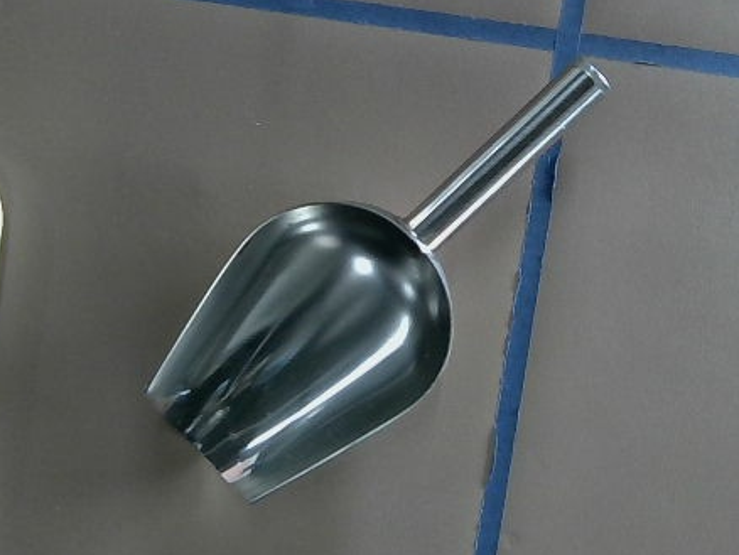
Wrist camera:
Comparing point <441, 193> with point <46, 458>, the object at greater depth is point <46, 458>.
From the look of it, the metal scoop @ <312, 351> is 34cm from the camera.
Looking through the camera, point <144, 221> is about 37cm away.
As the crow flies, point <621, 125> to the metal scoop @ <312, 351> is 17cm.
